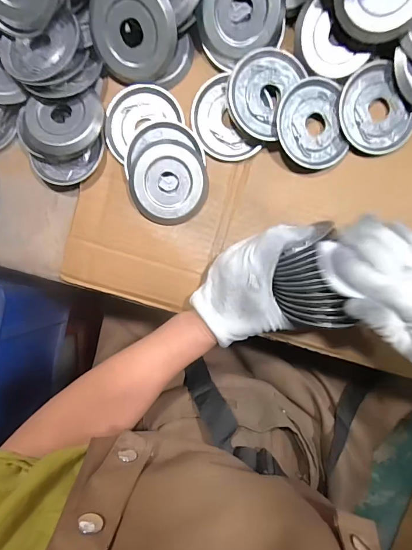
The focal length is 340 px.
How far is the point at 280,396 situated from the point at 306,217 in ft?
0.82

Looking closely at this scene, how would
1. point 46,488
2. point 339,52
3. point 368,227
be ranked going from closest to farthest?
point 46,488 < point 368,227 < point 339,52

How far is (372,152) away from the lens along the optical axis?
402mm

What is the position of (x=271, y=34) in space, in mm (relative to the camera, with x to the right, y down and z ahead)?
(65, -238, 390)

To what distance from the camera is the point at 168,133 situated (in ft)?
1.29

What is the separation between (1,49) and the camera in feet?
1.28

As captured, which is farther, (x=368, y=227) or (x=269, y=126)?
(x=269, y=126)

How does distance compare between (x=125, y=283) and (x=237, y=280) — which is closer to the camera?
(x=237, y=280)

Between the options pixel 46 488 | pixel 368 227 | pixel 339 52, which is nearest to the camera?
pixel 46 488

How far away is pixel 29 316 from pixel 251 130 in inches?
15.48

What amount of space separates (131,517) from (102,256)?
28.3 cm

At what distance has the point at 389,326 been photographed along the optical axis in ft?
1.01

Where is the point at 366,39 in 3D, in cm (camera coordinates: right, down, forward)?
(15.7, -22.5, 37.9)

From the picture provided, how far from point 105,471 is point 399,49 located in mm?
465

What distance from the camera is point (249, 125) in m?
0.39

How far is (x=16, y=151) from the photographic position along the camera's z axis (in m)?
0.42

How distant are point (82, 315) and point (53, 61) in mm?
673

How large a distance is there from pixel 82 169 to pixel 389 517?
55.73 inches

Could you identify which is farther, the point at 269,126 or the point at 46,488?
the point at 269,126

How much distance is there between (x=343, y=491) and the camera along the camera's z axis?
0.43m

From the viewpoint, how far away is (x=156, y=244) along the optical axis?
1.337 feet

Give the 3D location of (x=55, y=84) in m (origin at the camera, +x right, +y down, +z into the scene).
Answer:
(-0.159, -0.195, 0.387)

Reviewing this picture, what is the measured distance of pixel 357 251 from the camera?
312 mm
